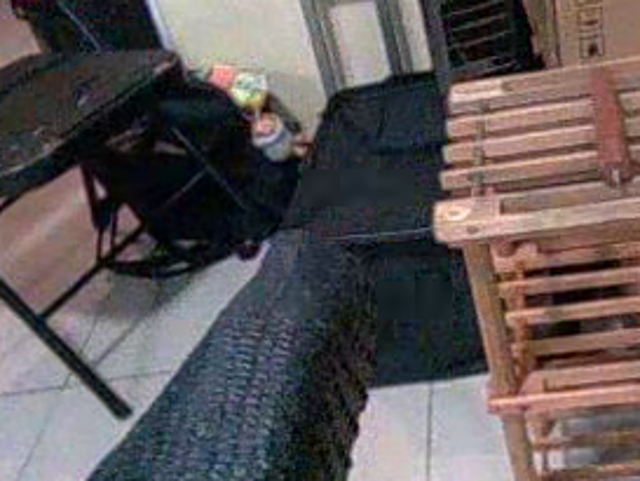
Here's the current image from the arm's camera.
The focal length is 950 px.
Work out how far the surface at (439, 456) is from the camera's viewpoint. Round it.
Roughly 1.11 metres from the viewpoint.
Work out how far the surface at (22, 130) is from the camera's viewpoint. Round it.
Roughly 1.29 metres from the viewpoint.
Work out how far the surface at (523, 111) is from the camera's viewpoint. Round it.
Roughly 0.82 metres from the viewpoint.
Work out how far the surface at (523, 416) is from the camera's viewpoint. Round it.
Roughly 0.82 metres from the viewpoint.
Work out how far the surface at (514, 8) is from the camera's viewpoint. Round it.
Roughly 0.93 metres from the viewpoint.
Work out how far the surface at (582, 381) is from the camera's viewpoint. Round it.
Roughly 0.79 metres from the viewpoint.
